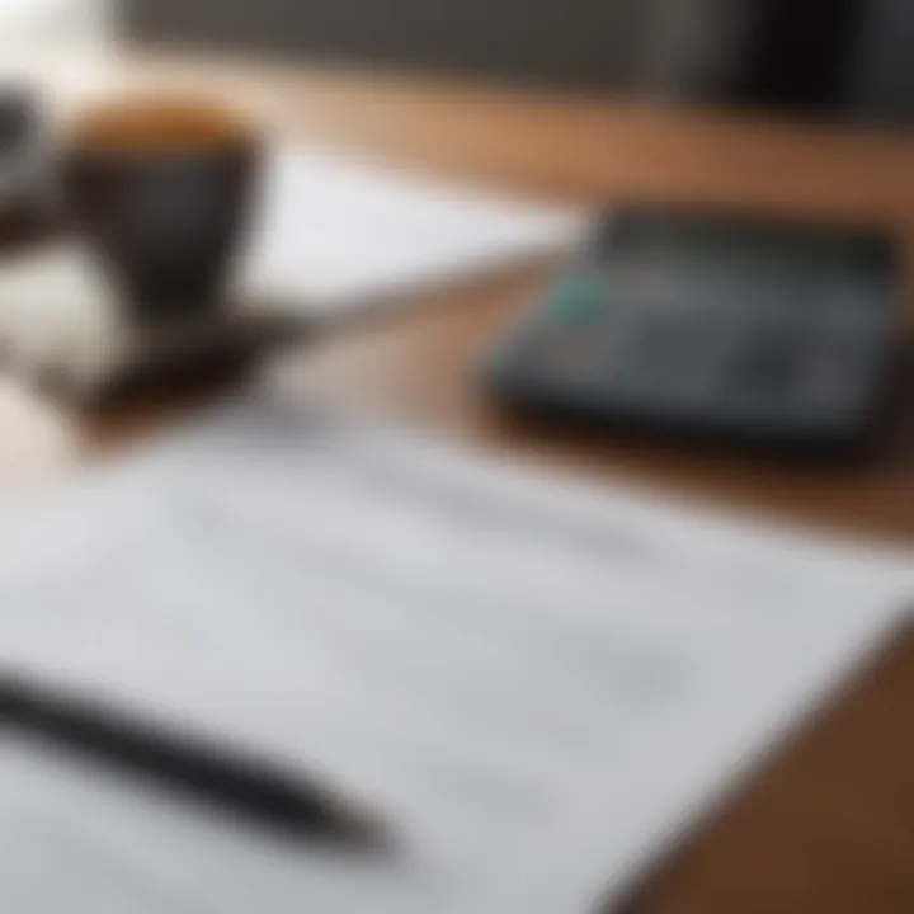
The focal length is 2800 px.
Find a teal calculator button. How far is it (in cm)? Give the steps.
Location: (576, 298)
Opposite edges: (546, 312), (603, 284)
Size in pixels = sqrt((603 - 546)^2 + (312 - 284)^2) = 64 px
Physical size: about 2.0 cm
Depth = focal length * physical size / size in pixels = 2800 * 2.0 / 64 = 87.5 cm
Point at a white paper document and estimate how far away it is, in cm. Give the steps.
Location: (384, 232)
Opposite edges: (254, 232), (584, 230)
Size in pixels = sqrt((584 - 254)^2 + (232 - 230)^2) = 330 px
Physical size: about 11.5 cm
Depth = focal length * physical size / size in pixels = 2800 * 11.5 / 330 = 97.6 cm
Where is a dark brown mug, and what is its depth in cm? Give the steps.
Location: (163, 199)
Opposite edges: (145, 103), (180, 316)
Size in pixels = sqrt((180 - 145)^2 + (316 - 103)^2) = 216 px
Physical size: about 6.6 cm
Depth = focal length * physical size / size in pixels = 2800 * 6.6 / 216 = 85.6 cm
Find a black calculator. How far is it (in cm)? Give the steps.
Location: (712, 333)
Opposite edges: (499, 340), (899, 325)
Size in pixels = sqrt((899 - 499)^2 + (340 - 325)^2) = 400 px
Physical size: about 12.0 cm
Depth = focal length * physical size / size in pixels = 2800 * 12.0 / 400 = 84.0 cm
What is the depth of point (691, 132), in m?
1.134
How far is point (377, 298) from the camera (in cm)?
90.4
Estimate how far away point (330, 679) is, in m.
0.677
